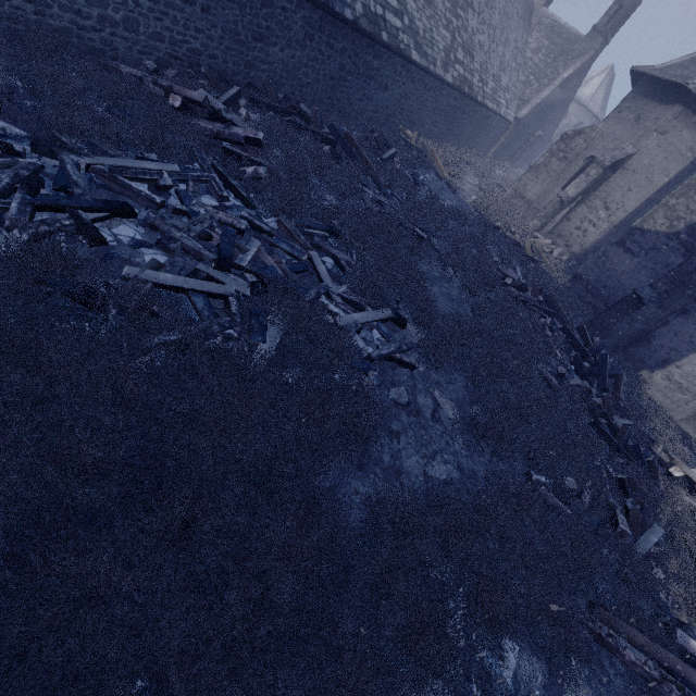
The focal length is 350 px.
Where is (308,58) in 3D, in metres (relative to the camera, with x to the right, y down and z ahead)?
(-1.17, -8.55, 10.27)

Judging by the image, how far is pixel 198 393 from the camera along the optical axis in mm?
3576

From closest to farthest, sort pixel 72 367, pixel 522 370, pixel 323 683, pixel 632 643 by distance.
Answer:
pixel 323 683 → pixel 72 367 → pixel 632 643 → pixel 522 370

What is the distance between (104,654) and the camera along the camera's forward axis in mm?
2271

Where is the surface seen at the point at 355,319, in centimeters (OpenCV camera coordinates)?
(12, -50, 599)

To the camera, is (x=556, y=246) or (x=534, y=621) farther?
(x=556, y=246)

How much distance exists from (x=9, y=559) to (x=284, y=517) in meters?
2.03

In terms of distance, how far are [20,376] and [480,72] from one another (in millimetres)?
23838

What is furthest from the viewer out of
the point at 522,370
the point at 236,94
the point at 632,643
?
the point at 236,94

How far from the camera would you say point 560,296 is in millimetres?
12578

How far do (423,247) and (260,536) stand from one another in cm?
800

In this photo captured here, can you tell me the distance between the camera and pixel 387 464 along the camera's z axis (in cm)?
470

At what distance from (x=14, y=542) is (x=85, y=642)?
0.84 m

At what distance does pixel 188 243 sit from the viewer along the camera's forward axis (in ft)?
16.8

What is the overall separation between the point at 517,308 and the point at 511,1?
80.7 ft

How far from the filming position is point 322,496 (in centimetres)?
371

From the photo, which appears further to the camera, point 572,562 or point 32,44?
point 32,44

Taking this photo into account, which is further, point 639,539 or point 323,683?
point 639,539

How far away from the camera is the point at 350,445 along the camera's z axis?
4.16 metres

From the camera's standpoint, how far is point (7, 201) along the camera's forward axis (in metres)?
4.13

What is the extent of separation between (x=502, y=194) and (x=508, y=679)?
23.0m

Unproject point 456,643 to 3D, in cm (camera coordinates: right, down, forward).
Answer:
(113, 309, 364)

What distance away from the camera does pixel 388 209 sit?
930cm
